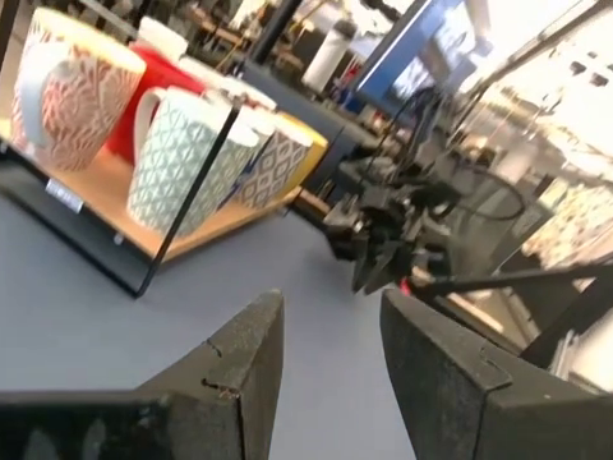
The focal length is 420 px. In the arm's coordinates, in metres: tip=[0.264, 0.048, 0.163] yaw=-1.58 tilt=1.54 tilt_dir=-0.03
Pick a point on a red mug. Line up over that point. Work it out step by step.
Red mug: pixel (162, 76)
Spot straight below the gripper: below the picture
Gap right in the picture ≈ -0.140 m
Gap up in the picture ≈ 0.312 m
Picture right, in the arm's axes = (cos(yaw), sin(yaw)) = (cos(-1.58), sin(-1.58)) = (-0.009, -1.000)
Picture up, in the arm's axes = (-sin(yaw), cos(yaw)) = (1.000, -0.009)
Move = gap right × picture right + gap up × picture up = -0.140 × (-0.009, -1.000) + 0.312 × (1.000, -0.009) = (0.313, 0.137) m
New position = tip + move = (0.264, 0.048) + (0.313, 0.137) = (0.577, 0.185) m
Distance to move = √(0.313² + 0.137²) = 0.342 m
Lined up before moving (within 0.02 m)? 0.342 ≥ 0.02, so no
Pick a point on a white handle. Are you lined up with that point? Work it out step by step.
White handle: pixel (46, 58)
Spot straight below the gripper: below the picture
Gap right in the picture ≈ -0.197 m
Gap up in the picture ≈ 0.227 m
Picture right, in the arm's axes = (cos(yaw), sin(yaw)) = (cos(-1.58), sin(-1.58)) = (-0.009, -1.000)
Picture up, in the arm's axes = (-sin(yaw), cos(yaw)) = (1.000, -0.009)
Move = gap right × picture right + gap up × picture up = -0.197 × (-0.009, -1.000) + 0.227 × (1.000, -0.009) = (0.229, 0.195) m
New position = tip + move = (0.264, 0.048) + (0.229, 0.195) = (0.493, 0.243) m
Distance to move = √(0.229² + 0.195²) = 0.301 m
Lined up (within 0.02 m)? 0.301 ≥ 0.02, so no
